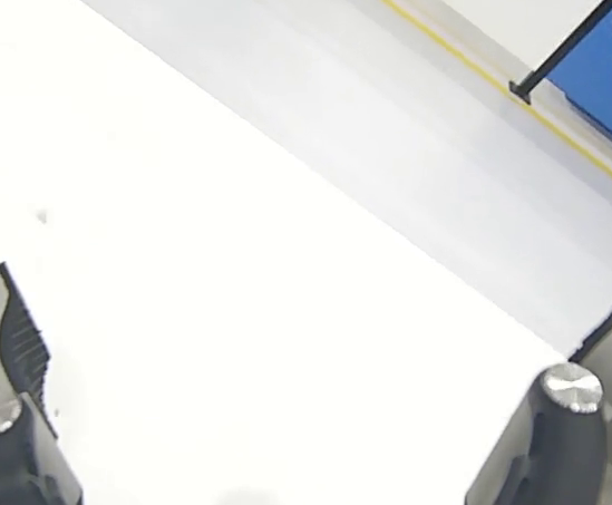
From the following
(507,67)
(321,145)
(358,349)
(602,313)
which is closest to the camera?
(358,349)

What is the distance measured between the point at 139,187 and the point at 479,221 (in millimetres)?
1623

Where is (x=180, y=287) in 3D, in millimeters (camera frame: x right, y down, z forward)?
(-74, 20, 301)

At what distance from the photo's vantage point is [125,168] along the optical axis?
12.97 inches

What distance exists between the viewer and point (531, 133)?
2.509 metres

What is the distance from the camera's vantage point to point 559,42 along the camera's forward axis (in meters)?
2.566

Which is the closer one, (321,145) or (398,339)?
(398,339)

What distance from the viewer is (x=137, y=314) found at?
0.277 m

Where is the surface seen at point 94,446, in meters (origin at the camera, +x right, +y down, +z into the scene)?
(-0.093, 0.084, 0.231)

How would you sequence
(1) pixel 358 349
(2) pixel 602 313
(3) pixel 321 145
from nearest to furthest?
1. (1) pixel 358 349
2. (3) pixel 321 145
3. (2) pixel 602 313

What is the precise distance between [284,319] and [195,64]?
4.565 ft

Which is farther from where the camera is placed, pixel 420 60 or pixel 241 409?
pixel 420 60

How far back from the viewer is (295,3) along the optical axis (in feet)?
6.865

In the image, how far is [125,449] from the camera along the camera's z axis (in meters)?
0.237

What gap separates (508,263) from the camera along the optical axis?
173.3 centimetres

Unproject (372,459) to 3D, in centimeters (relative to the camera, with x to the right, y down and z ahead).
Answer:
(3.5, 11.6, 30.1)

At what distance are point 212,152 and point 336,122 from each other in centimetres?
140.3

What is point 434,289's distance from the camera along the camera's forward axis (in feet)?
1.361

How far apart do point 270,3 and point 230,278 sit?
6.288 ft

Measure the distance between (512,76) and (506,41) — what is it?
0.185m

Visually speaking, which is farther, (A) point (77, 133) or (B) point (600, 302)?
(B) point (600, 302)

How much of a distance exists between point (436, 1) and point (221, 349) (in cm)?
281.2

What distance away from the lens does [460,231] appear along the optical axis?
170.8cm
